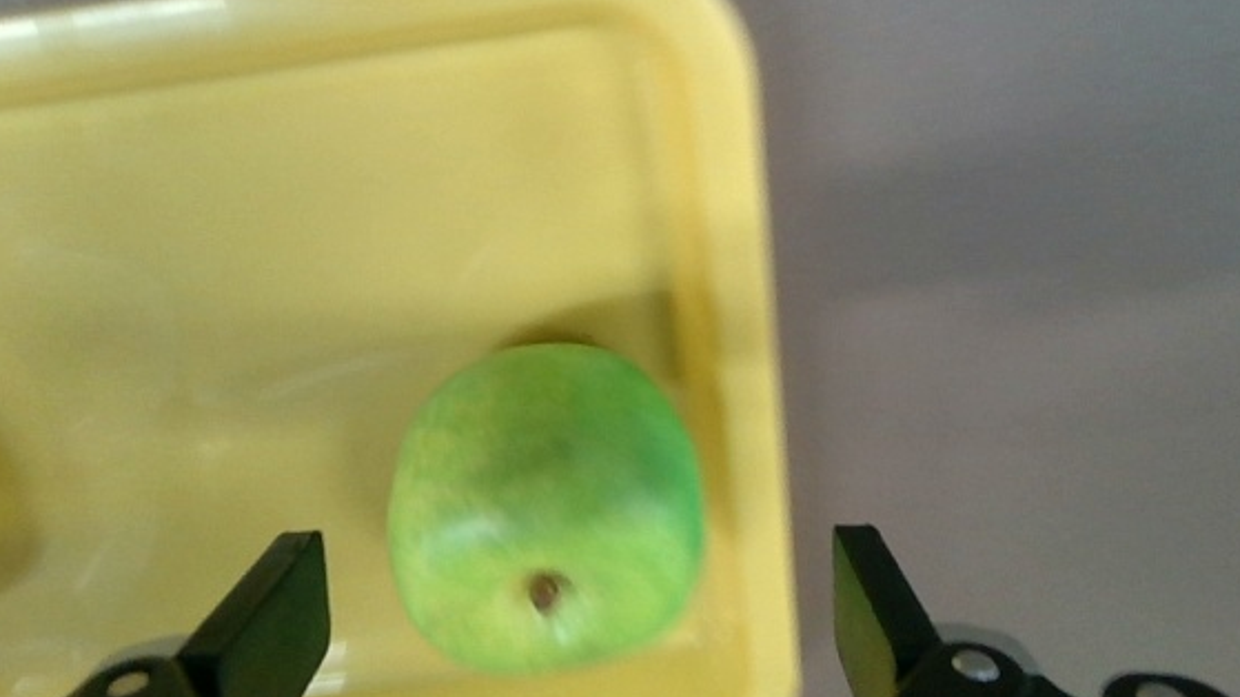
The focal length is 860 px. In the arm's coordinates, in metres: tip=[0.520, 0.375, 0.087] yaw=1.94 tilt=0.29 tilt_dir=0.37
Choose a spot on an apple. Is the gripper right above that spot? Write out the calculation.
Apple: pixel (549, 507)
Where the gripper would land: (592, 365)
Error right in the image ≈ -0.009 m
Error up in the image ≈ -0.015 m
Image right, in the arm's axes = (cos(yaw), sin(yaw)) = (cos(1.94), sin(1.94)) = (-0.361, 0.933)
Image up, in the arm's axes = (-sin(yaw), cos(yaw)) = (-0.933, -0.361)
Move = error right × image right + error up × image up = -0.009 × (-0.361, 0.933) + (-0.015) × (-0.933, -0.361) = (0.017, -0.003) m
Target = tip + move = (0.520, 0.375) + (0.017, -0.003) = (0.537, 0.372) m
Distance to move = √(0.017² + (-0.003)²) = 0.017 m
Lined up (within 0.02 m)? 0.017 < 0.02, so yes
